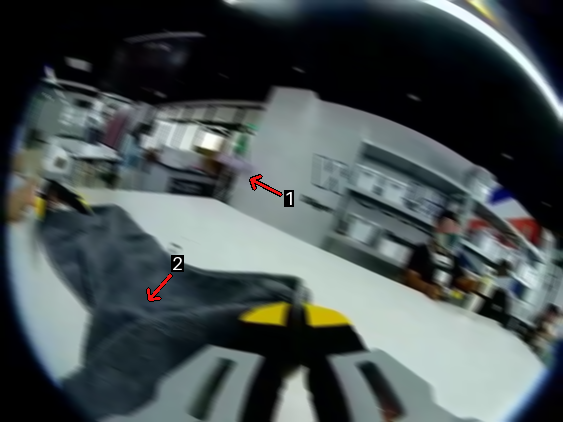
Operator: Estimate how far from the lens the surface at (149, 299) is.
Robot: 0.20 m.
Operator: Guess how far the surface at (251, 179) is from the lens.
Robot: 2.77 m.
